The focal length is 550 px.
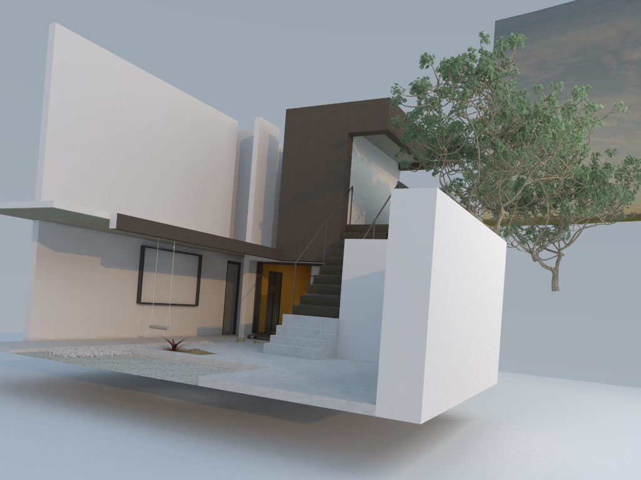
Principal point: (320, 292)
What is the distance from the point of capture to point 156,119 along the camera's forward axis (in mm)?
12345

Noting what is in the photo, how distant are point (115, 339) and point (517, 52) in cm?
2027

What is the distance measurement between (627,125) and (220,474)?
20.7m

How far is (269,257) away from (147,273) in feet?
9.18

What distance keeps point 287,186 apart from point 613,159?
13.7 meters

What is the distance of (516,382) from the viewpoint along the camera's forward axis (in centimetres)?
1480

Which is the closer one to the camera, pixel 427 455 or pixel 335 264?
pixel 427 455

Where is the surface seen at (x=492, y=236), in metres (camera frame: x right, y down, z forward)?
(2.54, -0.82, 8.15)

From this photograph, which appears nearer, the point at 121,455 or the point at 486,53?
the point at 121,455

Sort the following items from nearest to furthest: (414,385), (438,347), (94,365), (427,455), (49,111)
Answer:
(414,385) → (438,347) → (427,455) → (94,365) → (49,111)

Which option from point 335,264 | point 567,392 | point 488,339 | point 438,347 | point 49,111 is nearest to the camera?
point 438,347

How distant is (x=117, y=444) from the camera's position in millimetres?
6234

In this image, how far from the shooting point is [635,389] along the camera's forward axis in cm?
1522

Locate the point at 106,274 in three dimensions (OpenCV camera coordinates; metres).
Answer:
(-4.40, -0.36, 11.35)

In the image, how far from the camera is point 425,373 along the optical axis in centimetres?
550

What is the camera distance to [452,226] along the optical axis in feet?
20.0

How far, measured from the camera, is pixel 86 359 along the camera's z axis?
844 centimetres

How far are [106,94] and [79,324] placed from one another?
183 inches

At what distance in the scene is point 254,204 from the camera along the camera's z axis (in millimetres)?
14443

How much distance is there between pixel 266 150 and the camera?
14.8 metres

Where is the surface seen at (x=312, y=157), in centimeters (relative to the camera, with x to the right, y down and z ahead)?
(-19, -324, 1330)

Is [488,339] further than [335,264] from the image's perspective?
No

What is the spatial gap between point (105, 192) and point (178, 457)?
711 cm
